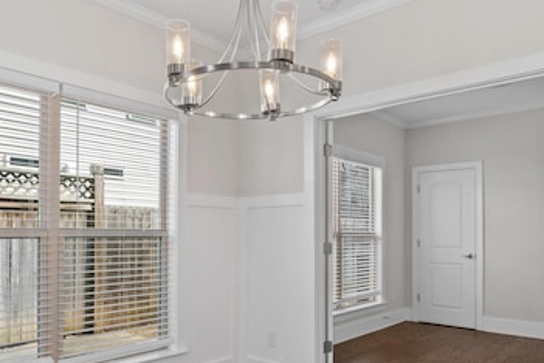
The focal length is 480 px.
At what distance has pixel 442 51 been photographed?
3221 mm

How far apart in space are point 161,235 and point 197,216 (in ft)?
1.15

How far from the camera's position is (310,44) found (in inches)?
153

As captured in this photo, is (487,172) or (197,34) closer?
(197,34)

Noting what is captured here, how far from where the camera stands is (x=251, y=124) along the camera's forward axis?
13.6 feet

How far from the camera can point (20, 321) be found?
263 centimetres

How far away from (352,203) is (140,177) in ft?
10.4

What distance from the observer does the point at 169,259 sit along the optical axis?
11.6 ft

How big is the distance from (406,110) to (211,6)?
353 cm

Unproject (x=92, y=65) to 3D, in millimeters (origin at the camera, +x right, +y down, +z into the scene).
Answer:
(-1183, -746, 3140)

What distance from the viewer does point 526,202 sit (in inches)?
239

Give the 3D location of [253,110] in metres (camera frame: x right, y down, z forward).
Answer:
(-0.17, -0.59, 4.23)

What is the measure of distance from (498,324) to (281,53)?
5.55 m

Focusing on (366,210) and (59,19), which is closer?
(59,19)

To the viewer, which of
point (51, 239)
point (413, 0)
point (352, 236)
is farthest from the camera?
point (352, 236)

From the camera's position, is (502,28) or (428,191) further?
(428,191)

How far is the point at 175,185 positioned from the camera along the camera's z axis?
359 centimetres

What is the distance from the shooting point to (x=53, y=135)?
2.88 metres

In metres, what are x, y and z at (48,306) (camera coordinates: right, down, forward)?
(-1.36, 0.76, 2.76)

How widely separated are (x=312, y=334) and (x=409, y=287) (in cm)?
357

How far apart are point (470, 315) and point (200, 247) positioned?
13.6 ft

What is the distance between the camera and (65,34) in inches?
119

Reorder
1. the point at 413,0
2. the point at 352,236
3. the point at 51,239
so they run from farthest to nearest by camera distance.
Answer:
the point at 352,236
the point at 413,0
the point at 51,239
